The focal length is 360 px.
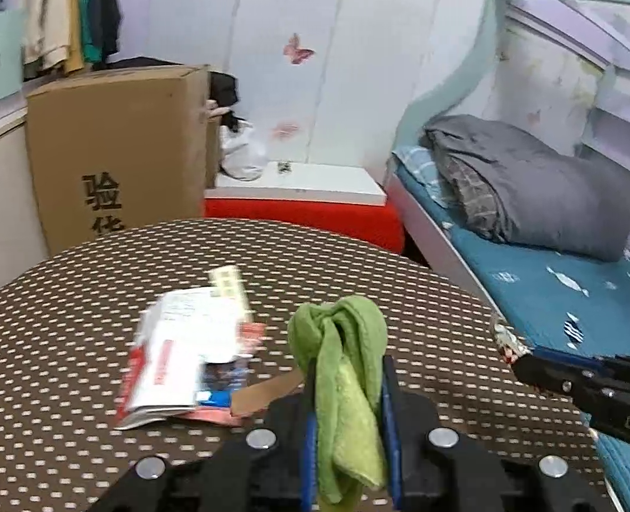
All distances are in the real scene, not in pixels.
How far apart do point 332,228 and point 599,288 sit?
39.74 inches

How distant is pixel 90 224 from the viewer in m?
0.813

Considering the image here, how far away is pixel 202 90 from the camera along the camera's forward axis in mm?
888

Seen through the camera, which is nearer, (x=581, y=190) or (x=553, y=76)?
(x=581, y=190)

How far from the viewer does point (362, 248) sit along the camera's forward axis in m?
0.398

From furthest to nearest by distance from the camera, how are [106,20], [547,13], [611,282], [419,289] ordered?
1. [547,13]
2. [611,282]
3. [106,20]
4. [419,289]

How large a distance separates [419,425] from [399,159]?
1.560 meters

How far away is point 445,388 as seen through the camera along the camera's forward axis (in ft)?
0.807

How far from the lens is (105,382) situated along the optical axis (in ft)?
0.692

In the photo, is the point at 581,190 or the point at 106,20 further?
the point at 581,190

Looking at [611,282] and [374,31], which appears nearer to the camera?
[611,282]

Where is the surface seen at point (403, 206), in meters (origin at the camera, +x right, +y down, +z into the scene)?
(0.365, -0.208, 1.456)

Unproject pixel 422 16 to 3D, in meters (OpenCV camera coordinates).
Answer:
(0.424, -1.019, 1.231)

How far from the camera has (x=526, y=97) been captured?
1452mm

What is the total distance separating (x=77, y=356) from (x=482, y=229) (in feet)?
3.683

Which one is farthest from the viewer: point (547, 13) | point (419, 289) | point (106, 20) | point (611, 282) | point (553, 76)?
point (553, 76)

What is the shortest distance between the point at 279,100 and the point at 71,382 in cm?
139.1

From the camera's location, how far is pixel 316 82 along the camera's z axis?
136.9 cm

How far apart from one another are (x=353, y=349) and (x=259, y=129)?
4.858 feet

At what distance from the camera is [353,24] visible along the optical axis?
1.241 metres

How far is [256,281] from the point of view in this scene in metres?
0.328

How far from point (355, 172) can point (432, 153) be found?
0.345 meters

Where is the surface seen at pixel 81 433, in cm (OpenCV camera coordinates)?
(-15.2, 10.8, 17.4)
